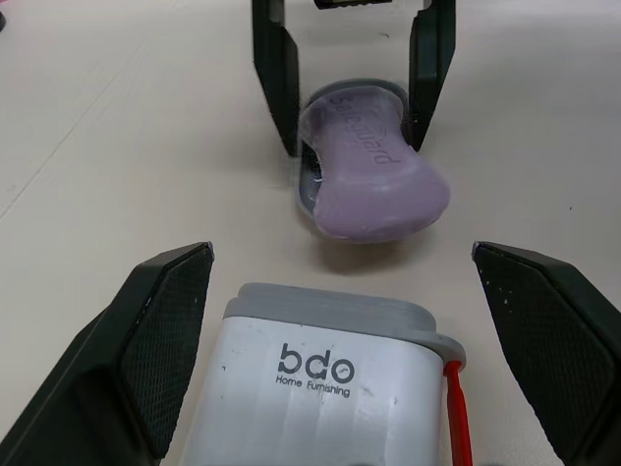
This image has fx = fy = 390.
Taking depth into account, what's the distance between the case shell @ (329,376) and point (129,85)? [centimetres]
about 27.1 centimetres
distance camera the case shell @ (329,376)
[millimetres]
about 99 millimetres
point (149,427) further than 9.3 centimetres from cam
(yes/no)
no
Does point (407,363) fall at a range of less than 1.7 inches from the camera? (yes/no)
no
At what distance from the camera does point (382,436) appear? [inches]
about 3.6 inches
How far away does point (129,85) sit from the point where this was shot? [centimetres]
about 28.1 centimetres
